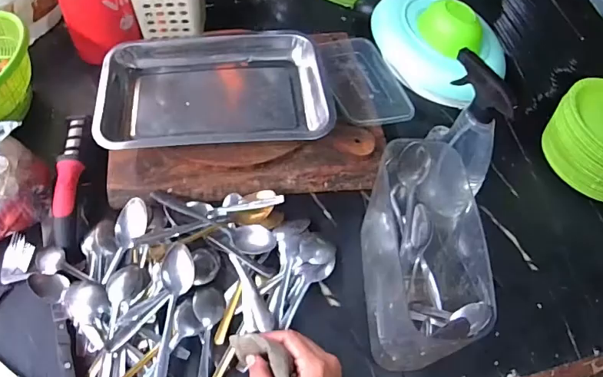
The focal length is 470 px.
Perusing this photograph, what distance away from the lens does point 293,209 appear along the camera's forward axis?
0.605 m

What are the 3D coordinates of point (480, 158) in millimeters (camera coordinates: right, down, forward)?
(219, -42, 544)

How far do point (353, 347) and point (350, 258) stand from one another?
0.361ft

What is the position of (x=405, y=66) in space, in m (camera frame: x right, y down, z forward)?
(0.173, -0.196, 0.730)

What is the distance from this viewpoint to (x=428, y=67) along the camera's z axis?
2.344ft

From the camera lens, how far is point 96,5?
2.075ft

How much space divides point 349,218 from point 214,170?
0.181 meters

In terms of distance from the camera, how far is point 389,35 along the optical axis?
732mm

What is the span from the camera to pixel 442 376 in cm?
51.5

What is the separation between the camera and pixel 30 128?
31.40 inches

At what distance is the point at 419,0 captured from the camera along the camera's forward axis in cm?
72.3

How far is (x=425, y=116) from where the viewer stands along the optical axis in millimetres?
731

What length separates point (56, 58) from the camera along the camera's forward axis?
0.806 metres

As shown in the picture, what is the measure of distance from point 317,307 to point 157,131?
30.2 cm

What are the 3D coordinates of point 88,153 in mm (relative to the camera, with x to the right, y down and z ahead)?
(-281, -53, 584)
